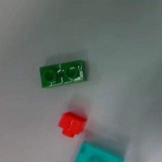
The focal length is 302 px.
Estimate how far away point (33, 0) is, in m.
0.234
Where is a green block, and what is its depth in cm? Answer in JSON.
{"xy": [62, 74], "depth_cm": 21.7}
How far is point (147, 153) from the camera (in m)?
0.215
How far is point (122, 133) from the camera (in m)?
0.218
